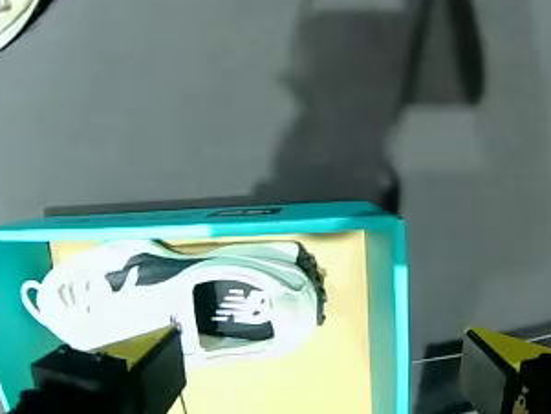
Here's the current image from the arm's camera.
The camera's distance to the spot at pixel (30, 348) comes out to 339mm.
Between the spot at pixel (288, 248) and the teal shoebox at (390, 363), the one that comes first in depth is the teal shoebox at (390, 363).
As for the spot at pixel (297, 321) and the spot at pixel (539, 10), the farther away is the spot at pixel (539, 10).
Between the spot at pixel (77, 315) and the spot at pixel (83, 6), the one lying at greater depth is the spot at pixel (83, 6).
